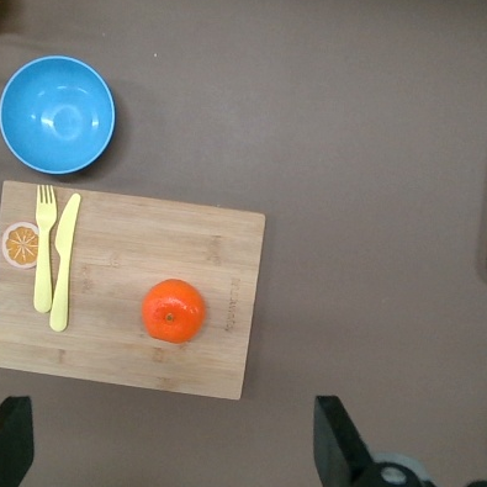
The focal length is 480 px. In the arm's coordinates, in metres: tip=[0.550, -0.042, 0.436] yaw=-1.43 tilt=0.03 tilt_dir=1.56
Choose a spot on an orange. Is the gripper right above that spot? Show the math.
Orange: at (171, 307)
Going straight down, the gripper lands at: (207, 246)
Gap right in the image ≈ -0.040 m
Gap up in the image ≈ -0.062 m
Image right, in the arm's axes = (cos(yaw), sin(yaw)) = (cos(-1.43), sin(-1.43)) = (0.140, -0.990)
Image up, in the arm's axes = (-sin(yaw), cos(yaw)) = (0.990, 0.140)
Move = gap right × image right + gap up × image up = -0.040 × (0.140, -0.990) + (-0.062) × (0.990, 0.140) = (-0.067, 0.031) m
New position = tip + move = (0.550, -0.042) + (-0.067, 0.031) = (0.483, -0.011) m
Distance to move = √((-0.067)² + 0.031²) = 0.074 m
Lined up (within 0.02 m)? 0.074 ≥ 0.02, so no
